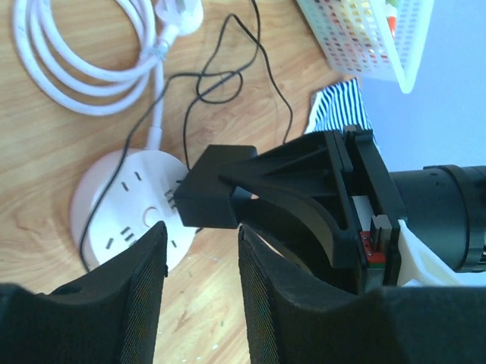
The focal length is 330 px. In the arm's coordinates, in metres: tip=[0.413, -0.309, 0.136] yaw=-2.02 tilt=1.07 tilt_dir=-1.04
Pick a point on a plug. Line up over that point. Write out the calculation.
Plug: at (176, 15)
Spot straight below the gripper: (99, 205)
Gap right in the picture ≈ 0.066 m
Gap up in the picture ≈ 0.145 m
Picture right, in the arm's axes = (cos(yaw), sin(yaw)) = (cos(-2.02), sin(-2.02)) = (-0.434, -0.901)
Picture up, in the arm's axes = (-sin(yaw), cos(yaw)) = (0.901, -0.434)
Move = gap right · picture right + gap up · picture up = 0.066 · (-0.434, -0.901) + 0.145 · (0.901, -0.434) = (0.102, -0.122) m
Target = tip + move = (0.413, -0.309) + (0.102, -0.122) = (0.515, -0.431) m
Distance to move = √(0.102² + (-0.122)²) = 0.159 m
Lined up to begin with (within 0.02 m)? 0.159 ≥ 0.02, so no
